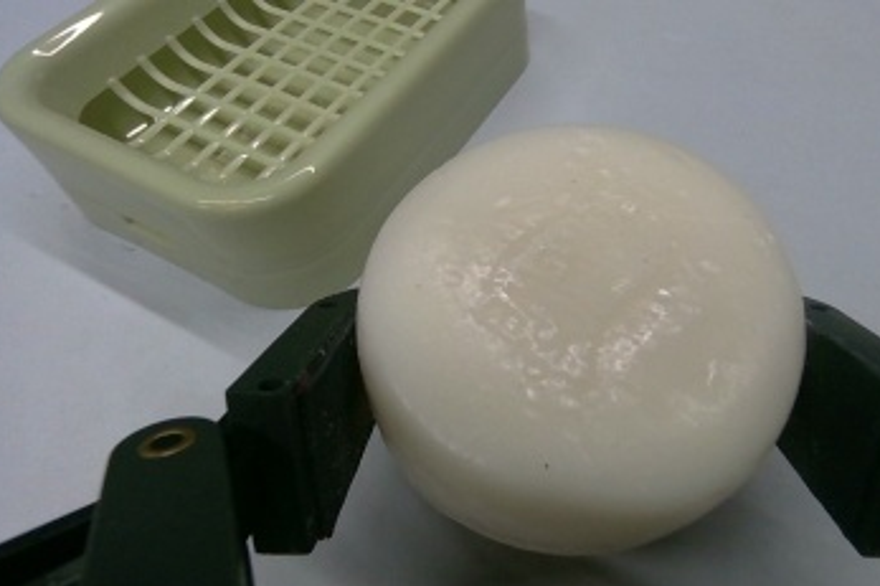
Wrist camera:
the soap dish camera distance ... 14 centimetres
the round white soap bar grasp width ... 6 centimetres
3D dist the soap dish at <237, 123> to the round white soap bar at <582, 303> ... 12 centimetres
